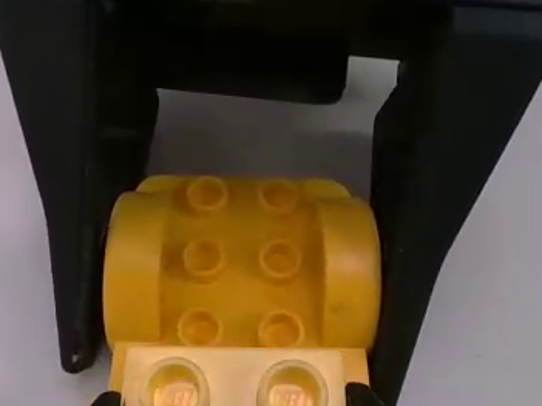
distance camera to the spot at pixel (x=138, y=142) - 141 mm.
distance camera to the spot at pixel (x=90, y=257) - 116 mm.
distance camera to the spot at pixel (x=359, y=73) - 195 mm.
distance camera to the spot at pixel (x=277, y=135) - 179 mm.
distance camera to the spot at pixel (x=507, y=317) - 153 mm.
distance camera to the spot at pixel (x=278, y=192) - 116 mm.
